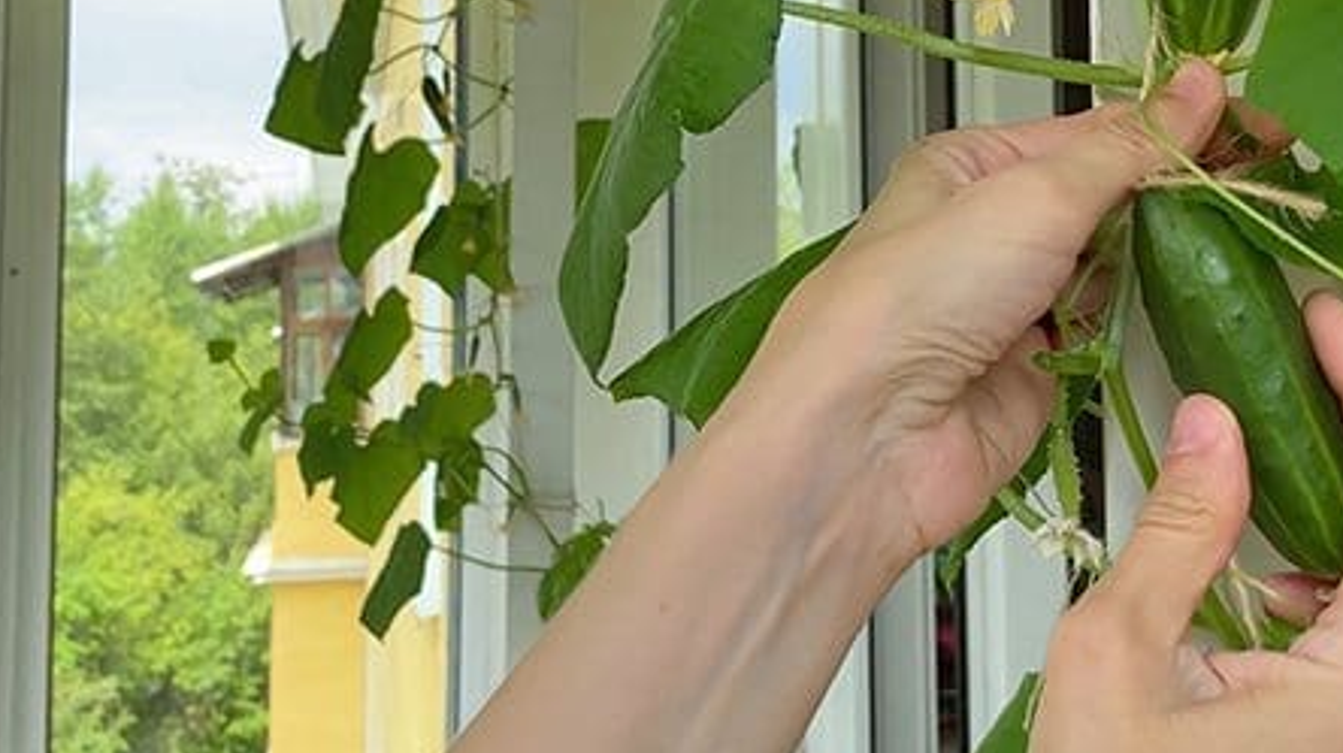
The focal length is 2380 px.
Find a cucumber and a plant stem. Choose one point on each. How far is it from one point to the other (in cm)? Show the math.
Cucumber: pixel (1250, 373), depth ≈ 62.5 cm
Plant stem: pixel (969, 49), depth ≈ 66.5 cm
Offset in the image plane ≈ 11.5 cm
Depth offset = 66.5 − 62.5 = 4.0 cm
Total distance = √(offset in the image plane² + depth offset²) = √(11.5² + 4.0²) = 12.2 cm
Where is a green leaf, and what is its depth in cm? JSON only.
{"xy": [660, 110], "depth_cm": 67.5}
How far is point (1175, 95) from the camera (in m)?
0.65
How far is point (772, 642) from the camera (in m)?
0.76
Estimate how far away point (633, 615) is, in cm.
75.2
